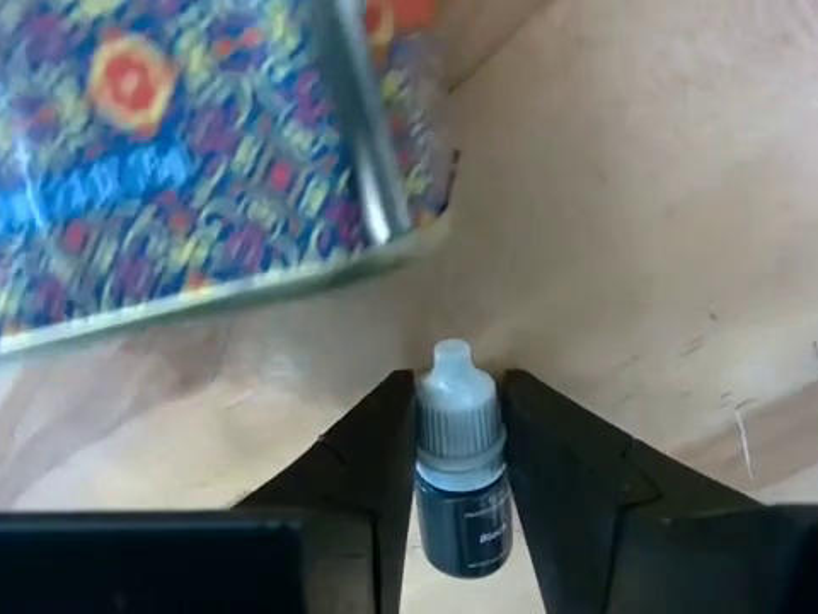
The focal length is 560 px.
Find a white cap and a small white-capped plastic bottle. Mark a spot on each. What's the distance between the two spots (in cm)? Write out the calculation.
White cap: pixel (460, 427), depth ≈ 9.5 cm
Small white-capped plastic bottle: pixel (460, 485), depth ≈ 9.8 cm
Difference across the image ≈ 1.1 cm
Depth difference = 9.8 − 9.5 = 0.3 cm
Total distance = √(difference across the image² + depth difference²) = √(1.1² + 0.3²) = 1.1 cm
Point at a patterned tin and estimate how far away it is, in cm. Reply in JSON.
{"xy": [157, 159], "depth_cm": 5.0}
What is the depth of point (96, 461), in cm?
13.2
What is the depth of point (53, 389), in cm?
12.4
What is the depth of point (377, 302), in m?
0.10
